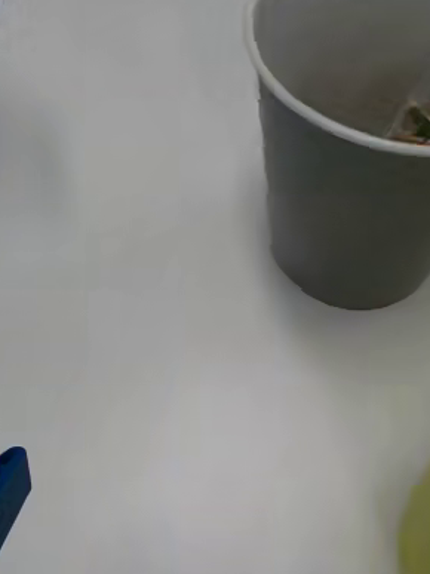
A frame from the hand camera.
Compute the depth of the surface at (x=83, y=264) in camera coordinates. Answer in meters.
It's 0.546 m away.
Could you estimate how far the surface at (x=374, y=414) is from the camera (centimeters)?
It's 47.9 cm away.
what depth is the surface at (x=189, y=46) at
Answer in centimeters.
Roughly 70.1 cm.
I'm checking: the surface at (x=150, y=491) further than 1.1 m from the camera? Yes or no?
no
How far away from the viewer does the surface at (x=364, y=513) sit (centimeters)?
About 43.9 cm.
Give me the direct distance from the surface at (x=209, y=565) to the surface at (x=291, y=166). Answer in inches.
It's about 11.3 in.
